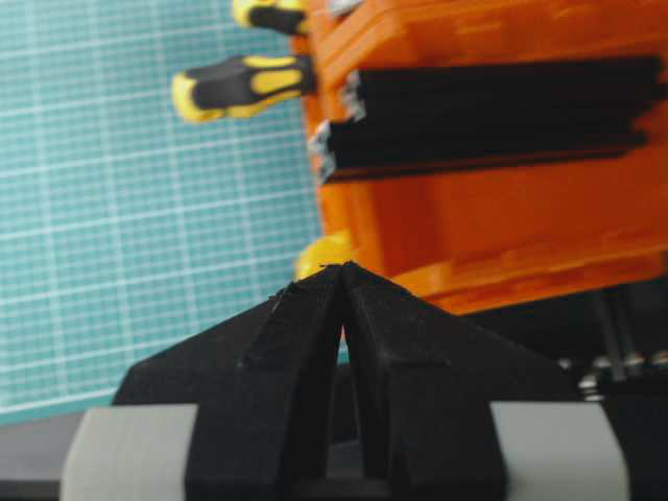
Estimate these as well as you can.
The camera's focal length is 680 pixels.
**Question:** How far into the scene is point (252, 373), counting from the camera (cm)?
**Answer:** 8.6

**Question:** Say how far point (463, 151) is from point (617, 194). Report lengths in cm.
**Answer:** 8.1

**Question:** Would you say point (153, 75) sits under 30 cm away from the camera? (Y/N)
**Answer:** N.

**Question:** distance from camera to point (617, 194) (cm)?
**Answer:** 29.4

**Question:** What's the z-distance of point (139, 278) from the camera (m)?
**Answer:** 0.505

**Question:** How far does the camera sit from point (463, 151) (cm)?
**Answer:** 26.2

